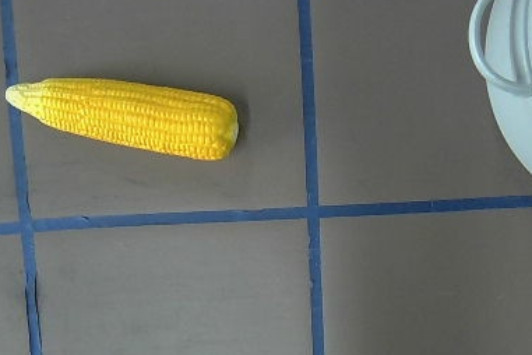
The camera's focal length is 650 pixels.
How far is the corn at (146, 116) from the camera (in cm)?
51.4
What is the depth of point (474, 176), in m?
0.53
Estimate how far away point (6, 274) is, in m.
0.54
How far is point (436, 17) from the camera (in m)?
0.51
